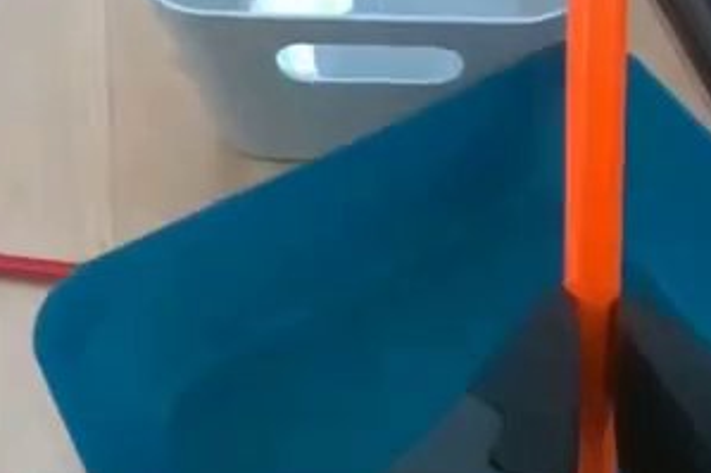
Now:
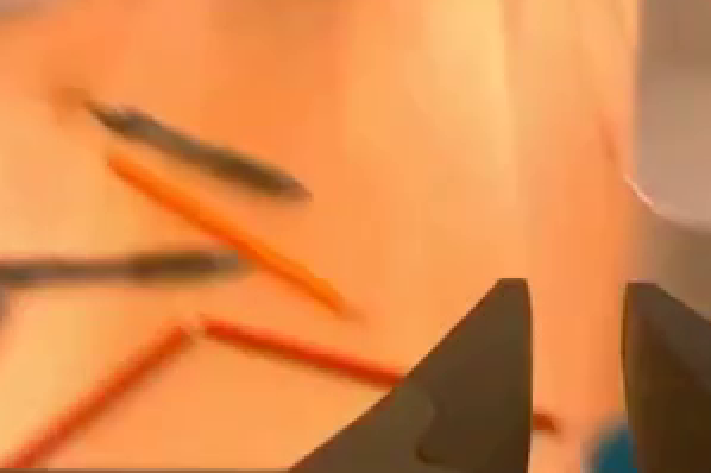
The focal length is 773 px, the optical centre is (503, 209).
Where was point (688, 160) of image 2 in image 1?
out of view
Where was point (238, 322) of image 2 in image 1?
out of view
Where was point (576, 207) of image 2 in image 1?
hidden
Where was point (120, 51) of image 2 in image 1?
out of view
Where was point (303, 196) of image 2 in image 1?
out of view
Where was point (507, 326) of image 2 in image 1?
on the gripper
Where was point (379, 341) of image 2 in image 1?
out of view
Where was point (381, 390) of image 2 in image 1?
out of view
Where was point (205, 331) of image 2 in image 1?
out of view
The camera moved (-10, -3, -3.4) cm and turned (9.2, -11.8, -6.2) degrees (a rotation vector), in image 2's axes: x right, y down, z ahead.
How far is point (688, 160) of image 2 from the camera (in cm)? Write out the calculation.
Same point in image 1: out of view, so can't triangulate
Depth ≈ 40.2 cm
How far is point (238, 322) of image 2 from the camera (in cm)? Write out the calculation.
Same point in image 1: out of view, so can't triangulate
Depth ≈ 34.4 cm
